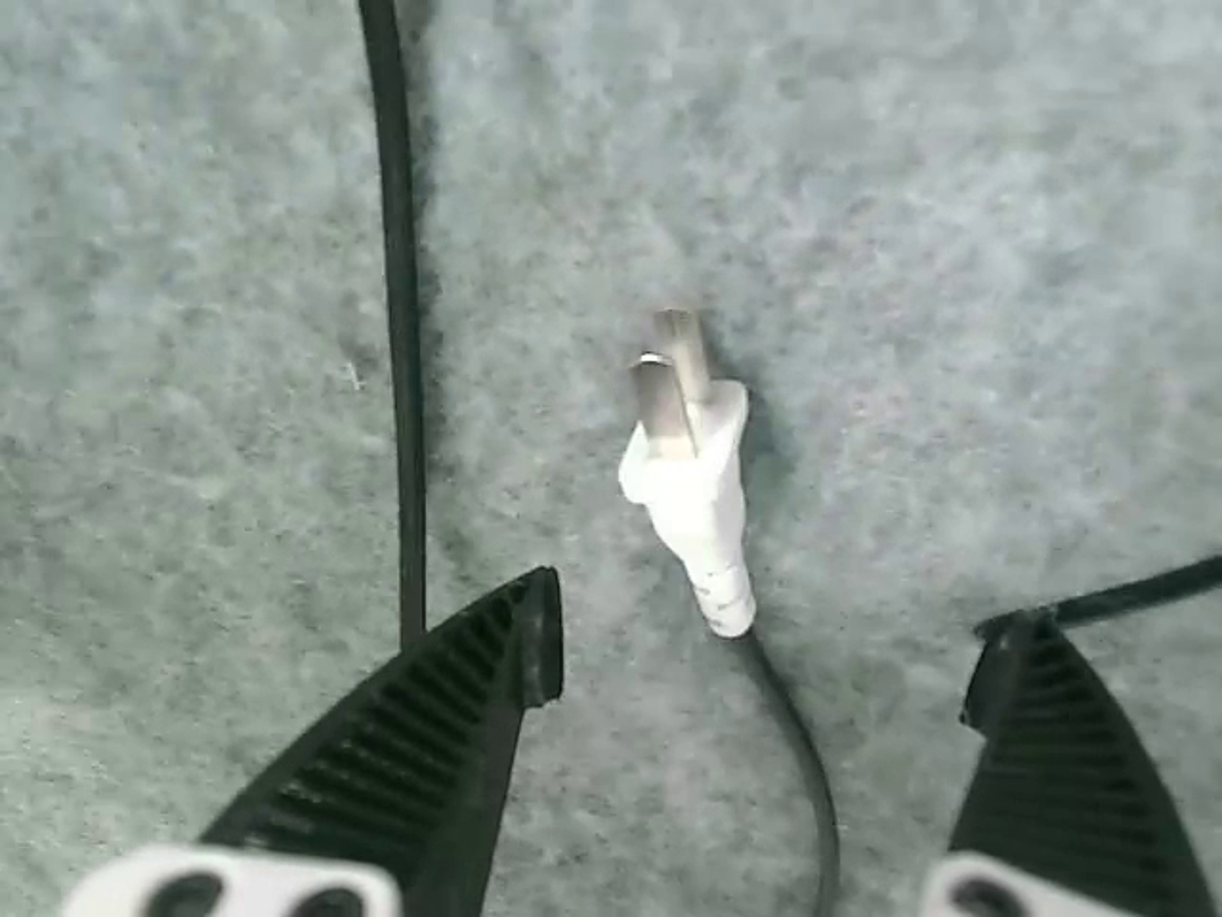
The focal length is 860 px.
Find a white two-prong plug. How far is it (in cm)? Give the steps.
Pixel: (686, 480)
Opposite edges: (680, 310), (688, 575)
Size in pixels = sqrt((688 - 680)^2 + (575 - 310)^2) = 265 px
Actual size ≈ 4.2 cm
Distance from the camera = focal length * actual size / size in pixels = 860 * 4.2 / 265 = 13.6 cm
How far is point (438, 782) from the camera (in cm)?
9.1
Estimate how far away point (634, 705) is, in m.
0.16
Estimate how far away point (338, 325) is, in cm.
14.0
